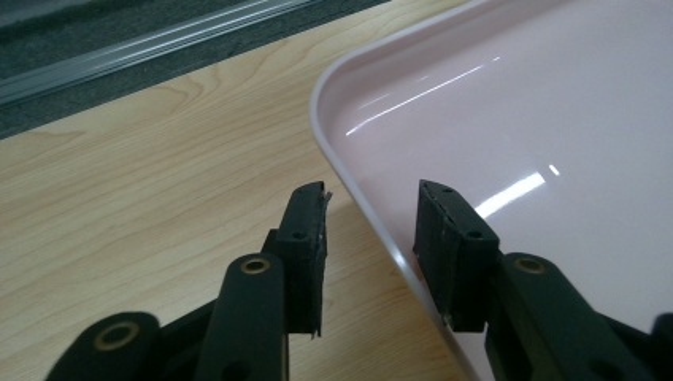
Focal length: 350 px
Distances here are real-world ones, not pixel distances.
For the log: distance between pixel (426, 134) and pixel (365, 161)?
33 millimetres
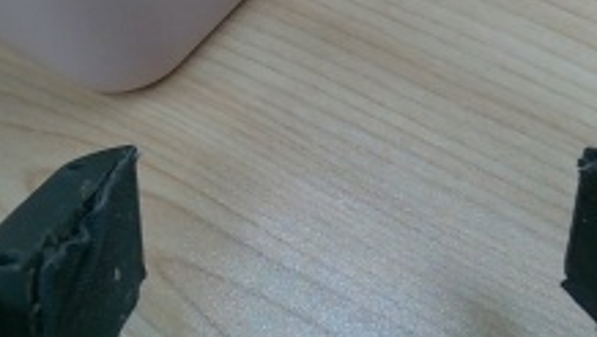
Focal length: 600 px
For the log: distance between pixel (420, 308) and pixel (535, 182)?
42 millimetres
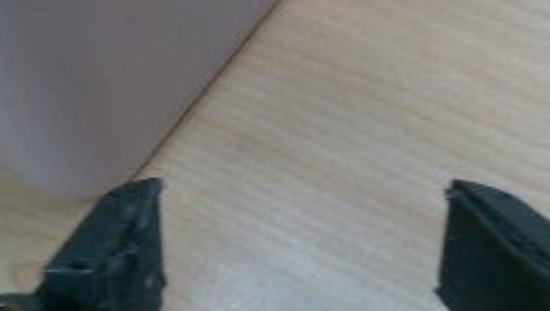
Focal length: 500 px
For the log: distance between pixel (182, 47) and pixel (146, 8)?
26 millimetres
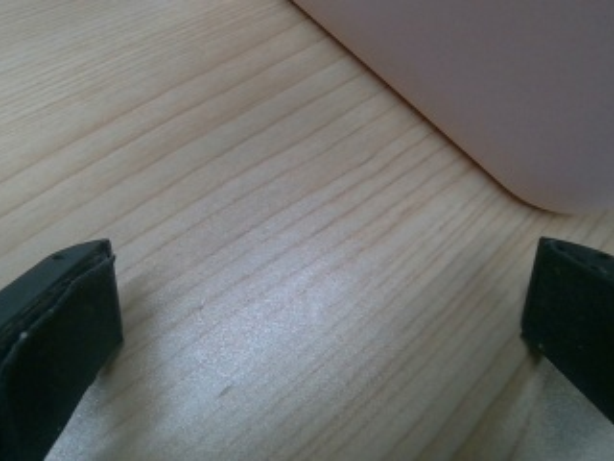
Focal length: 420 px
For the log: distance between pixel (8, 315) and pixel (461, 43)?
118 millimetres
